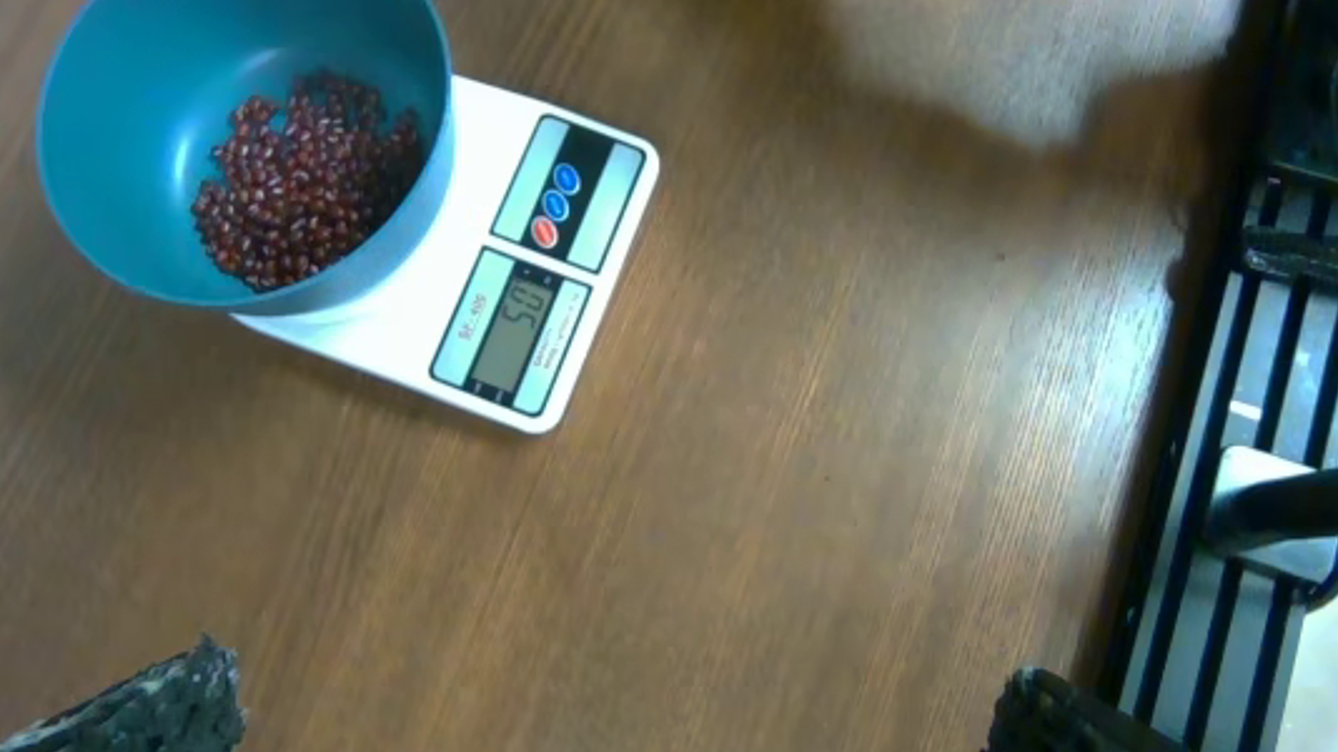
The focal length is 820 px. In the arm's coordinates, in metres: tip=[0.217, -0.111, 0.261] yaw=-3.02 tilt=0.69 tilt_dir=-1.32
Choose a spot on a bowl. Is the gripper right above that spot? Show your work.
Bowl: at (103, 88)
Where the gripper would land: (688, 632)
Error right in the image ≈ -0.242 m
Error up in the image ≈ 0.220 m
Image right, in the arm's axes = (cos(yaw), sin(yaw)) = (cos(-3.02), sin(-3.02)) = (-0.993, -0.121)
Image up, in the arm's axes = (-sin(yaw), cos(yaw)) = (0.121, -0.993)
Move = error right * image right + error up * image up = -0.242 * (-0.993, -0.121) + 0.220 * (0.121, -0.993) = (0.267, -0.189) m
Target = tip + move = (0.217, -0.111) + (0.267, -0.189) = (0.484, -0.300) m
Length of the move = sqrt(0.267^2 + (-0.189)^2) = 0.327 m
Lined up (within 0.02 m)? 0.327 >= 0.02, so no
